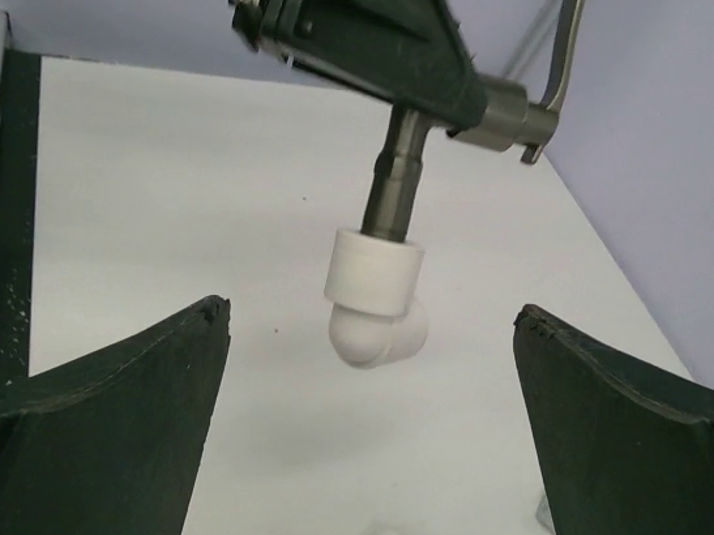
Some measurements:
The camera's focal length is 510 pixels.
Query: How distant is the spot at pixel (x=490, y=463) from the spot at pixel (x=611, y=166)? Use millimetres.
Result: roughly 478 mm
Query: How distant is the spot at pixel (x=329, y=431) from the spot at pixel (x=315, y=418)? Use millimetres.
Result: roughly 16 mm
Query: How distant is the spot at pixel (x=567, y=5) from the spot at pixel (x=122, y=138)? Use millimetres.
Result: roughly 473 mm
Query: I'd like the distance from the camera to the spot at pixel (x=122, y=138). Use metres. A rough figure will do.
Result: Around 0.54 m.
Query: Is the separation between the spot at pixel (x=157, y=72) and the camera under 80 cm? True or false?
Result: True
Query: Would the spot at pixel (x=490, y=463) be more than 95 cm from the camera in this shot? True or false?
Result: False
